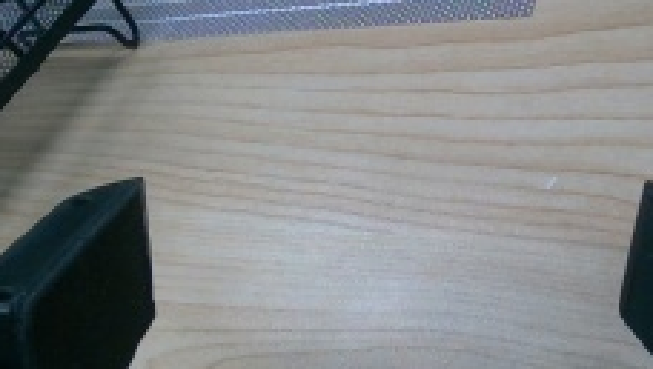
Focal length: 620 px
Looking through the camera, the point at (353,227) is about 15.5 centimeters away.
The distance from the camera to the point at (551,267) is 12.9 centimeters.
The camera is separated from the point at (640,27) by 16.1 centimeters.
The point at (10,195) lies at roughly 22.3 centimeters from the camera.
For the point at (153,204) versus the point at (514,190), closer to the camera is the point at (514,190).
